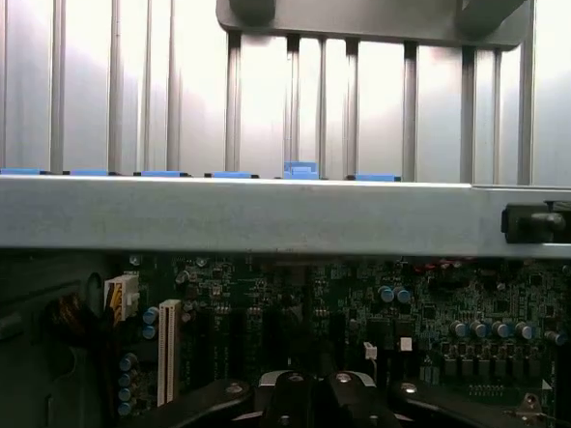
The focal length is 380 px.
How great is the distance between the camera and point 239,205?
87mm

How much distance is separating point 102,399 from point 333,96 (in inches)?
9.47

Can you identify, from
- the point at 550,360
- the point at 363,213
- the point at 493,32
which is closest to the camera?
the point at 363,213

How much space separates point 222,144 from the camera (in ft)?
0.842

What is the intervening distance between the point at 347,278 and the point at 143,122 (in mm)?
170

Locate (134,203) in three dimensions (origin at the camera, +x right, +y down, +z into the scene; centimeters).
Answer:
(-3.4, -0.2, 8.7)

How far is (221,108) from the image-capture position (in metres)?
0.258

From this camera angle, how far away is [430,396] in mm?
93

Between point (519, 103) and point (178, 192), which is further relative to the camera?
point (519, 103)

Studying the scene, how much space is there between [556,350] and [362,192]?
23.0 cm

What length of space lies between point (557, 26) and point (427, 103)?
104mm

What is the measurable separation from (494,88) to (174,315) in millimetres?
255

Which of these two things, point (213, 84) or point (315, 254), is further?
point (213, 84)

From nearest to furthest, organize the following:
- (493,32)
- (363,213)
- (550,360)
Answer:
(363,213)
(550,360)
(493,32)

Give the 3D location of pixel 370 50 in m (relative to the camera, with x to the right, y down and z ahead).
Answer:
(0.057, -0.110, 0.257)

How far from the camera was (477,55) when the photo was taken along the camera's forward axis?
257mm

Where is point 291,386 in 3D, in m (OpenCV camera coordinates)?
(0.002, 0.045, 0.099)

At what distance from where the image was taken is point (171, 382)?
0.224 metres

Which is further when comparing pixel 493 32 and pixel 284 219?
pixel 493 32

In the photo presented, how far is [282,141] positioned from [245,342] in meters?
0.132

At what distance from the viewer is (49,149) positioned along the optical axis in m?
0.257

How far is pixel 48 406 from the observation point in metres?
0.181

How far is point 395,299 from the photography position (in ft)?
0.770
